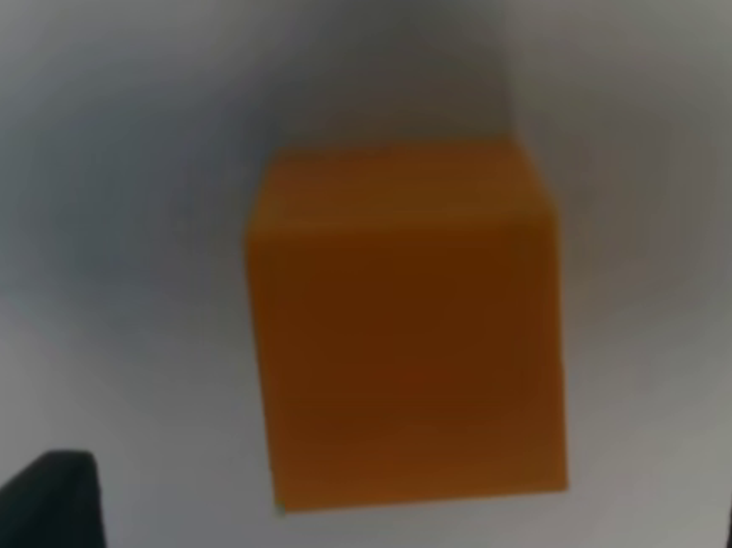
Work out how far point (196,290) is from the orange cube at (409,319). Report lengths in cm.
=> The actual distance between point (196,290) and the orange cube at (409,319) is close to 6.4 centimetres.
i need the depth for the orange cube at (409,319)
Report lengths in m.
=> Measured from the camera, the orange cube at (409,319) is 0.138 metres away.
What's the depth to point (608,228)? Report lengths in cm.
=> The camera sees point (608,228) at a depth of 18.3 centimetres.
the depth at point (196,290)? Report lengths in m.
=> From the viewpoint of this photo, point (196,290) is 0.191 metres away.
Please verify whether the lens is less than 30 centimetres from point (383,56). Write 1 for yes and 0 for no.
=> 1
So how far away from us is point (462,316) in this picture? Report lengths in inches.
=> The distance between the lens and point (462,316) is 5.4 inches.
